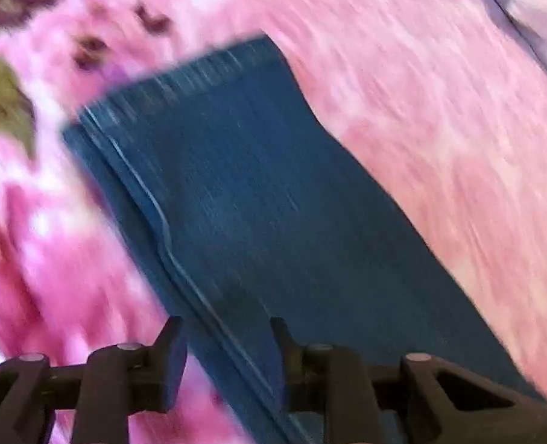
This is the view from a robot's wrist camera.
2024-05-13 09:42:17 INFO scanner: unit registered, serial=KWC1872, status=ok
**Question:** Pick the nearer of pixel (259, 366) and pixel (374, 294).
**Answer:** The closer one is pixel (259, 366).

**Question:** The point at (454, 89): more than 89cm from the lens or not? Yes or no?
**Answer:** no

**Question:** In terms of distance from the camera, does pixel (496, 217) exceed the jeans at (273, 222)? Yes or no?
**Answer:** yes

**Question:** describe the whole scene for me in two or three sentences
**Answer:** a dark blue garment, folded lengthwise with a visible seam, is laid diagonally across a pink patterned surface. black gripper fingers reach in from the bottom of the view. the image is a bit blurry.

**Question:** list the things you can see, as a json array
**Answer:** ["dark blue folded garment", "pink patterned surface", "black gripper fingers"]

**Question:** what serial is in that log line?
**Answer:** it's KWC1872

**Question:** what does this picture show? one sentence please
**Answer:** a dark blue piece of clothing that looks like folded jeans lies on a pink patterned surface, with black gripper fingers at the bottom edge.

